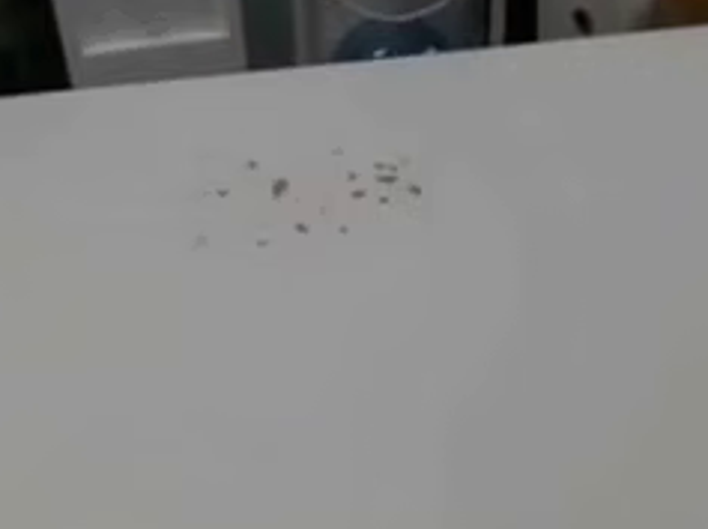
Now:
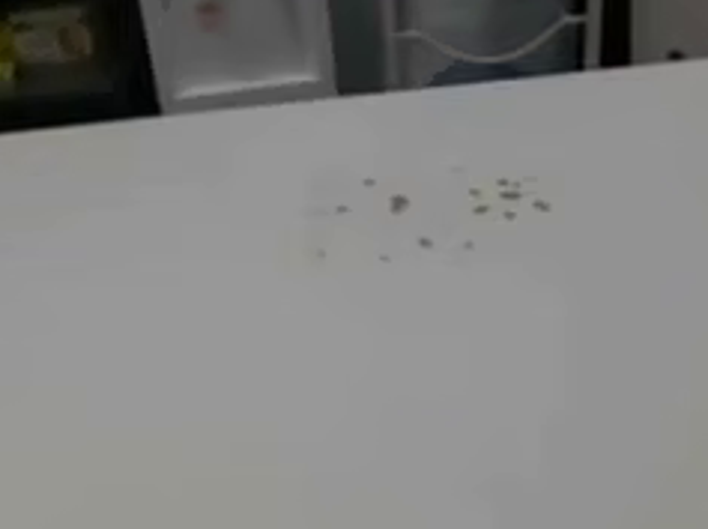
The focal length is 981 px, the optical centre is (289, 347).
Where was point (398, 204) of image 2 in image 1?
[279, 188]
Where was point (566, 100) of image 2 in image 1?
[446, 80]
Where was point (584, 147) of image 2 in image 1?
[460, 130]
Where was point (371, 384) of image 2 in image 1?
[242, 372]
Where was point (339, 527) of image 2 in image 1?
[204, 515]
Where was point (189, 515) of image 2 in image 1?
[62, 506]
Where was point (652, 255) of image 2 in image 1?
[515, 241]
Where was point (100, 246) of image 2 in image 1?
out of view
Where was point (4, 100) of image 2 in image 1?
out of view
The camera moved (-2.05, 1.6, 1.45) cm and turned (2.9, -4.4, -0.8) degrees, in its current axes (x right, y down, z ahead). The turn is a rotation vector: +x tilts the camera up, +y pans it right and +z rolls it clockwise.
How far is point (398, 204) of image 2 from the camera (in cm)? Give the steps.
Match in image 1: (279, 188)
Lens distortion: small
Corrected for the turn = (279, 188) rotated by (-2.9, 4.4, 0.8) degrees = (356, 239)
Parallax in x = 356 - 398 = -42 px
Pixels from centre = 356 - 289 = 67 px
Depth = (focal length * move right - pixels from centre * move ahead) / parallax = (981 * (-2.05) - 67 * 1.45) / (-42) = (-2011.05 - 97.15) / (-42) = -2108.2 / (-42) = 50.2 cm
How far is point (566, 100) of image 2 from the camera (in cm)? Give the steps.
Match in image 1: (446, 80)
Lens distortion: small
Corrected for the turn = (446, 80) rotated by (-2.9, 4.4, 0.8) degrees = (525, 132)
Parallax in x = 525 - 566 = -41 px
Pixels from centre = 525 - 289 = 236 px
Depth = (focal length * move right - pixels from centre * move ahead) / parallax = (981 * (-2.05) - 236 * 1.45) / (-41) = (-2011.05 - 342.2) / (-41) = -2353.25 / (-41) = 57.4 cm
